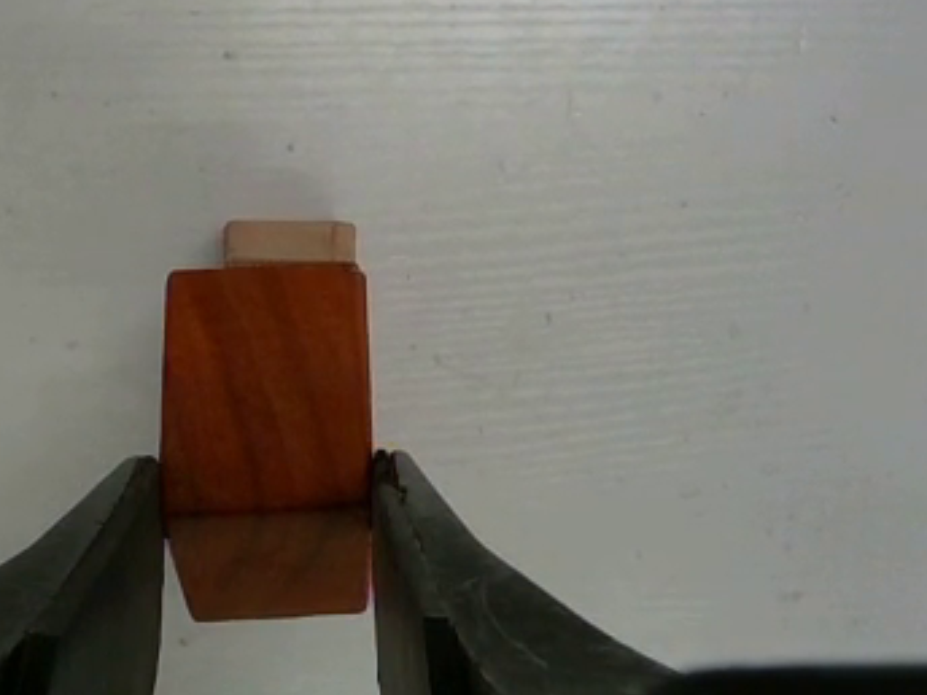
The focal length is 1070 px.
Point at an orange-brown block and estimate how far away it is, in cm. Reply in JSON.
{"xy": [268, 408], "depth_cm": 15.7}
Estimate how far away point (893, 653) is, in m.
0.294
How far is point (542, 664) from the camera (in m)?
0.077
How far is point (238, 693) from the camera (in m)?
0.287
